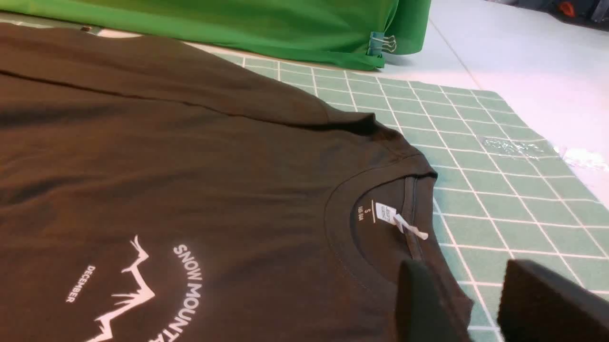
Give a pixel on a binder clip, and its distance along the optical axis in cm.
(380, 44), 64 cm

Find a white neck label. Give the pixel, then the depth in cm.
(385, 213), 39 cm

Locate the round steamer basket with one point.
Not found.

